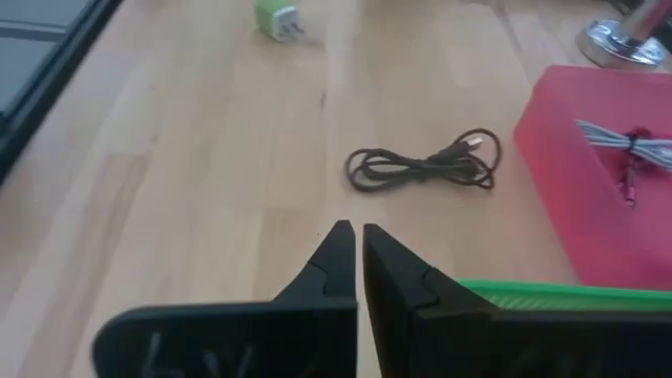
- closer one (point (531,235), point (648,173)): Point (531,235).
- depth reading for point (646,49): 43.0cm.
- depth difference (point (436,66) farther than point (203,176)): 11.9cm.
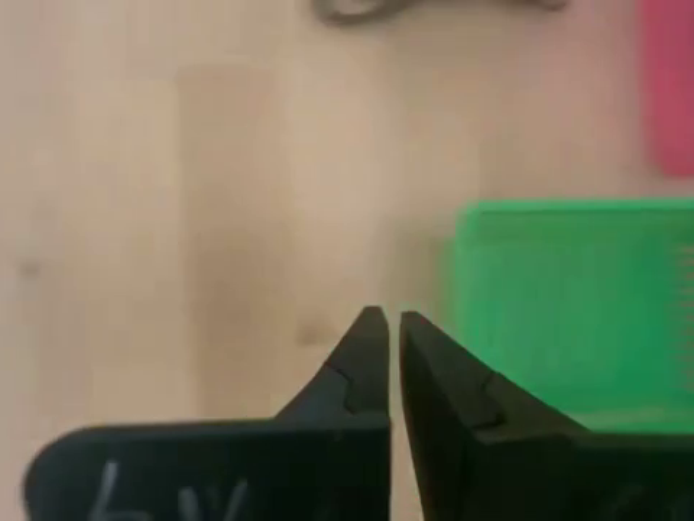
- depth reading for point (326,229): 22.0cm.
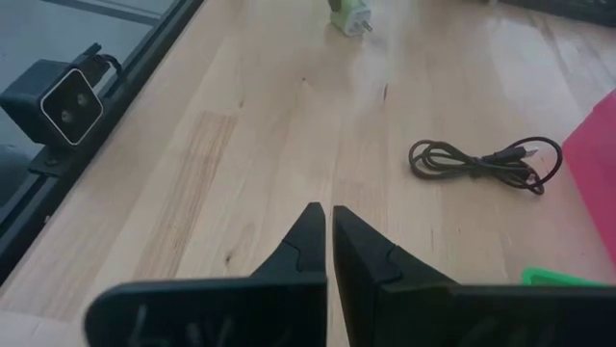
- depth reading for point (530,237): 25.8cm.
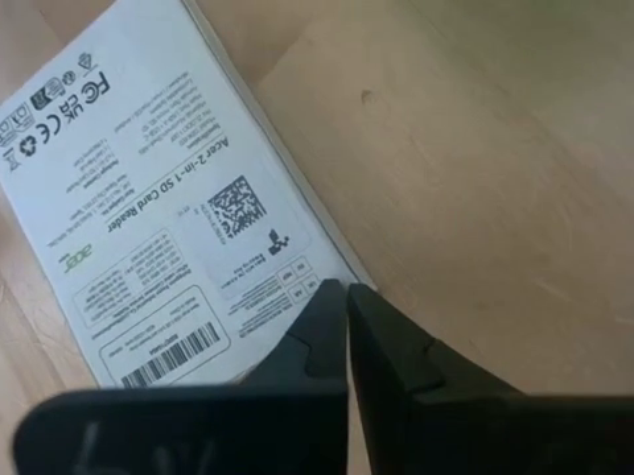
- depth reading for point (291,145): 11.7cm.
